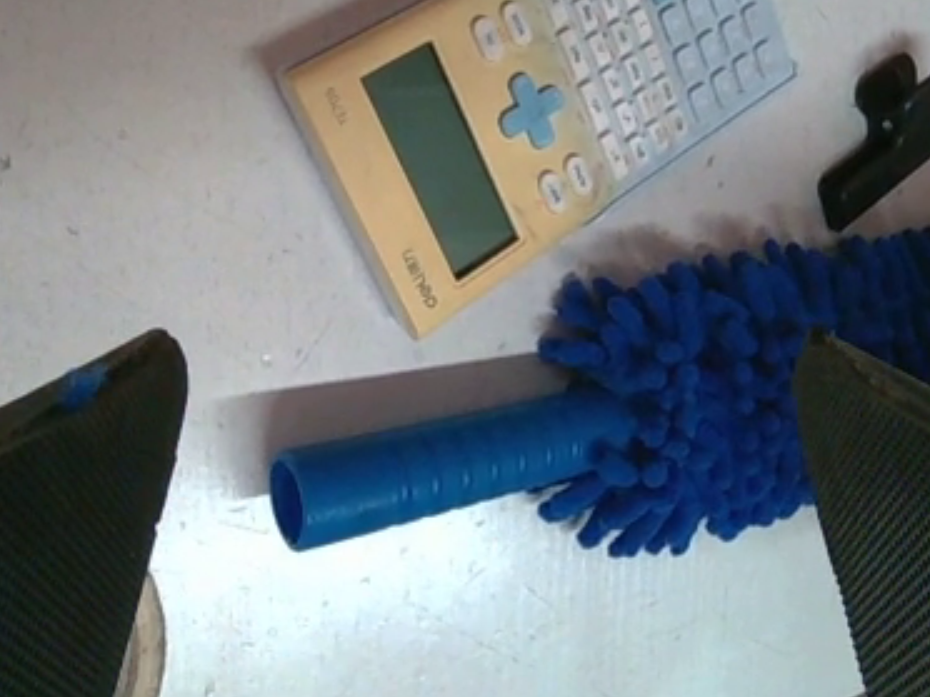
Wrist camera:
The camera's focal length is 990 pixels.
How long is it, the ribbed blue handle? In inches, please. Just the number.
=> 4
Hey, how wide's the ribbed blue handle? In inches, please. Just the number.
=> 1
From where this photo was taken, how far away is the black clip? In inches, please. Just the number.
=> 14
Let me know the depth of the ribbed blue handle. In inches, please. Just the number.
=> 9
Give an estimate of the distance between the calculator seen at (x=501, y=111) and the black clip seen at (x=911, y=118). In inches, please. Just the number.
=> 7
